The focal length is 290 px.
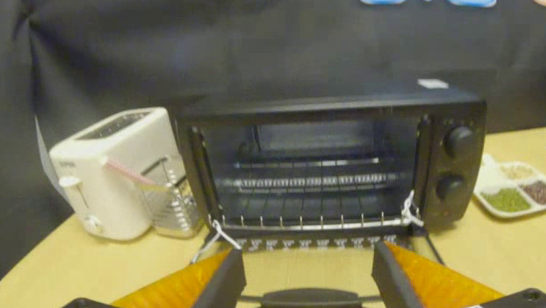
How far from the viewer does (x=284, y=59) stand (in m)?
0.579

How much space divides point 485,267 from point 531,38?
2.164 ft

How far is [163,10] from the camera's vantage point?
0.544m

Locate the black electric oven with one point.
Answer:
(335,158)

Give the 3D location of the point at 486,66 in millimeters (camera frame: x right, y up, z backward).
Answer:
(497, 220, -507)

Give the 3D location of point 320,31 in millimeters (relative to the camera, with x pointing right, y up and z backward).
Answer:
(97, 287, -544)

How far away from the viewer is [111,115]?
69.0cm

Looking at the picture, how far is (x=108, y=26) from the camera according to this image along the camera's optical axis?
0.569 meters

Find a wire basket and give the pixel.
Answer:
(171, 206)

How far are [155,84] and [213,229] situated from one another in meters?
0.442

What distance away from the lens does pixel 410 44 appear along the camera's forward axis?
0.525 meters

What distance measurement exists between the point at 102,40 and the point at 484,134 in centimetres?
80.8

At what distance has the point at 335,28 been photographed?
536 millimetres

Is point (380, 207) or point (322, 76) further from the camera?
point (322, 76)

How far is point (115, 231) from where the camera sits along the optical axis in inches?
15.70

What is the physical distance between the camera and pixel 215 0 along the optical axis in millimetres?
528

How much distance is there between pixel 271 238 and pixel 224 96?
239 millimetres

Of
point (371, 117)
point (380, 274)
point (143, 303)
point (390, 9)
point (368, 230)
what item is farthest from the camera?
point (390, 9)

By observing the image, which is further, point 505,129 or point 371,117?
point 505,129

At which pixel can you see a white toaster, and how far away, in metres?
(115, 172), 0.357 metres
